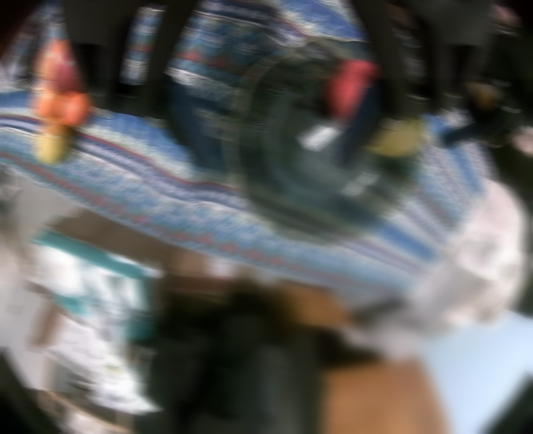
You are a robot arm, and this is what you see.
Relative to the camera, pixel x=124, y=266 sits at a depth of 327 mm.
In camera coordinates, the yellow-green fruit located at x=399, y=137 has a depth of 183 mm.
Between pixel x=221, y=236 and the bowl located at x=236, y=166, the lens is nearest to the bowl located at x=236, y=166.
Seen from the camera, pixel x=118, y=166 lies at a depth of 201 mm.
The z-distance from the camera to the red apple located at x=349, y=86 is 151 mm.
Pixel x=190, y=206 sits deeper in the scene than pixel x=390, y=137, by 42 mm.
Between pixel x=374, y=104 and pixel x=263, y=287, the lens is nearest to pixel x=374, y=104.
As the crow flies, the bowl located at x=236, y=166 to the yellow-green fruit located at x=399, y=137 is 177 mm.
